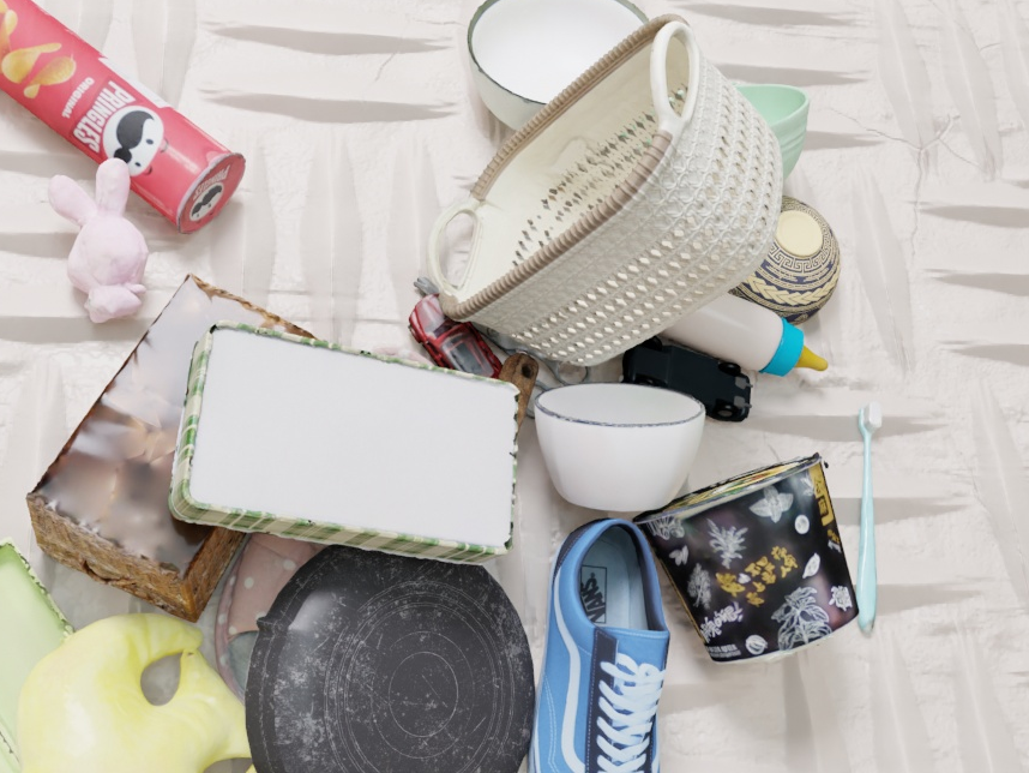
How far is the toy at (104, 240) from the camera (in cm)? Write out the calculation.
Edge pixels: (99, 165), (135, 313)
Physical size parallel to the image plane ≈ 10.7 cm
Size in pixels = √((135 − 99)² + (313 − 165)²) = 152 px
Focal length ≈ 1100 px
Depth = focal length × physical size ÷ size in pixels = 1100 × 10.7 ÷ 152 = 77.4 cm
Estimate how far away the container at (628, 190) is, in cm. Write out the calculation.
Edge pixels: (444, 314), (729, 80)
Physical size parallel to the image plane ≈ 25.5 cm
Size in pixels = √((729 − 444)² + (314 − 80)²) = 369 px
Depth = focal length × physical size ÷ size in pixels = 1100 × 25.5 ÷ 369 = 76.0 cm
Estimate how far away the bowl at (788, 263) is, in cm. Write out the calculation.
Edge pixels: (817, 211), (764, 307)
Physical size parallel to the image plane ≈ 8.9 cm
Size in pixels = √((817 − 764)² + (307 − 211)²) = 110 px
Depth = focal length × physical size ÷ size in pixels = 1100 × 8.9 ÷ 110 = 89.0 cm
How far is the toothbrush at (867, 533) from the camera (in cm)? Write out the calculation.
Edge pixels: (869, 403), (865, 634)
Physical size parallel to the image plane ≈ 17.5 cm
Size in pixels = √((869 − 865)² + (634 − 403)²) = 231 px
Depth = focal length × physical size ÷ size in pixels = 1100 × 17.5 ÷ 231 = 83.3 cm
